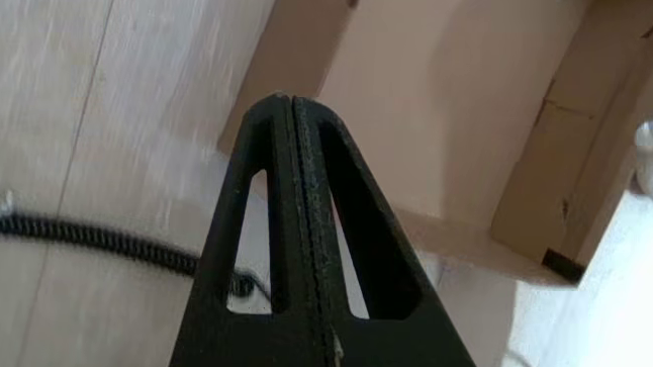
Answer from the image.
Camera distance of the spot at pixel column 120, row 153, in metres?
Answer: 0.538
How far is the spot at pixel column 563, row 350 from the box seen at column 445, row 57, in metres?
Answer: 0.434
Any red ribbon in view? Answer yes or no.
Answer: No.
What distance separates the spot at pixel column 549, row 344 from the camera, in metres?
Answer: 0.858
